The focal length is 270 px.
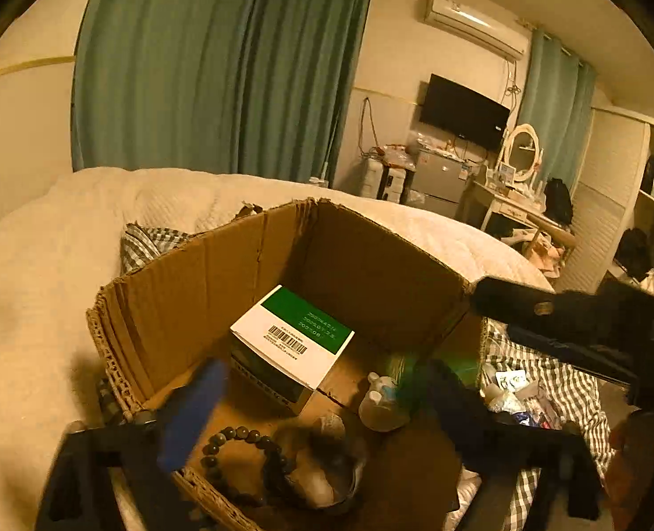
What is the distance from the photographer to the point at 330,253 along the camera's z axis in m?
0.324

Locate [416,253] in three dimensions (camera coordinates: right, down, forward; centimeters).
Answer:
(9.2, -1.3, 27.3)

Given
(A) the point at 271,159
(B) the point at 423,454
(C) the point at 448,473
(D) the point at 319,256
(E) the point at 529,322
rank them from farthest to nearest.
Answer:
1. (A) the point at 271,159
2. (D) the point at 319,256
3. (B) the point at 423,454
4. (C) the point at 448,473
5. (E) the point at 529,322

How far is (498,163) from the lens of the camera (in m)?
1.824

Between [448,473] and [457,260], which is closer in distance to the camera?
[448,473]

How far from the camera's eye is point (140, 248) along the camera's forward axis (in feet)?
1.124

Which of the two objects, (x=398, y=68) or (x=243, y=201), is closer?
(x=243, y=201)

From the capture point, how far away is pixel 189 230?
41.7 centimetres

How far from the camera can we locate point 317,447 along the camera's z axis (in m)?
0.196

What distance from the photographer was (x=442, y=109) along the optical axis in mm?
1755

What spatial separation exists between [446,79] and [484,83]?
0.364 metres

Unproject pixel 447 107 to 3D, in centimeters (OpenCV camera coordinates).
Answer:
(93.8, -126.0, 173.7)

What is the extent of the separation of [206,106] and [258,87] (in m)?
0.572

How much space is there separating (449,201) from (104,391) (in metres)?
2.077

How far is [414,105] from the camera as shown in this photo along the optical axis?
71.37 inches

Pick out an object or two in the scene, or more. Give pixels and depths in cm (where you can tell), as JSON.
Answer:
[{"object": "white cap", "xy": [381, 404], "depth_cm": 23.3}, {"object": "barcode", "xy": [292, 336], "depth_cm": 23.2}, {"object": "pale quilted bed", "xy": [33, 293]}, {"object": "dark bead bracelet", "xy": [241, 462]}, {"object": "torn-edged cardboard box", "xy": [192, 289], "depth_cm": 21.1}]

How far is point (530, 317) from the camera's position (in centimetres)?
8.6

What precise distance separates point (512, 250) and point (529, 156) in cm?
198.0
